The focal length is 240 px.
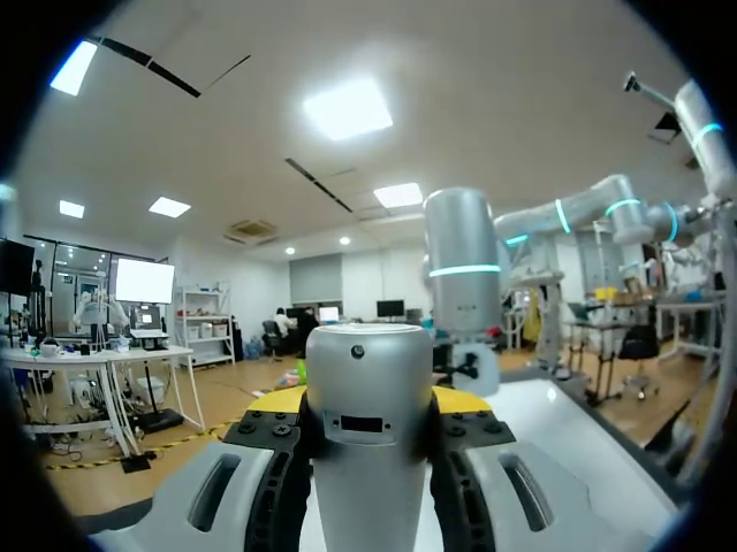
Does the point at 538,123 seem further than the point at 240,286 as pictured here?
No

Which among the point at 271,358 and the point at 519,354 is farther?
the point at 271,358

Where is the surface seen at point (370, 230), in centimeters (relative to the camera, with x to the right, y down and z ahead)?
(-7.2, -100.9, 452.3)

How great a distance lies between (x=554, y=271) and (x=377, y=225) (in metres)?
3.18

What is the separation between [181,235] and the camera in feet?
11.96

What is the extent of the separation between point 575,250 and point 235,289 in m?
7.49

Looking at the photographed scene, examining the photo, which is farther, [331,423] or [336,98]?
[336,98]

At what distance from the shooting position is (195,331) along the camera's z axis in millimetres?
3502

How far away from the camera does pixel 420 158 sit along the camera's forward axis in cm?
246.5

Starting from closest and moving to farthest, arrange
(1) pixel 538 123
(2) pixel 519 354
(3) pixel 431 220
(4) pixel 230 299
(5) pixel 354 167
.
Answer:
(3) pixel 431 220 → (1) pixel 538 123 → (5) pixel 354 167 → (2) pixel 519 354 → (4) pixel 230 299

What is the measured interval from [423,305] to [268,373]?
10.528 ft

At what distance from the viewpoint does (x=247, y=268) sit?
502.1cm

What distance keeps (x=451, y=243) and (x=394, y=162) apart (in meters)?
2.65

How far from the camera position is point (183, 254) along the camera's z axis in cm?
370.6

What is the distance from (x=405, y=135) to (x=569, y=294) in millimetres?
4639

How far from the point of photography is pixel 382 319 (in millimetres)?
4769

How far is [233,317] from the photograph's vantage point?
4547 mm

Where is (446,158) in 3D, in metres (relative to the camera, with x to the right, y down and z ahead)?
(0.831, -1.455, 2.460)

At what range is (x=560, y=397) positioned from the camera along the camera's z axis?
425 mm

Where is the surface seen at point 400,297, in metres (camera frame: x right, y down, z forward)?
(0.538, 0.272, 5.020)

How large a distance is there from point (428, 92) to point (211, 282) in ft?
16.10

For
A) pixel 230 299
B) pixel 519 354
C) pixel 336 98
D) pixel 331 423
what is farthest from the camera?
pixel 230 299

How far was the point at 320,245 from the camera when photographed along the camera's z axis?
16.568 ft
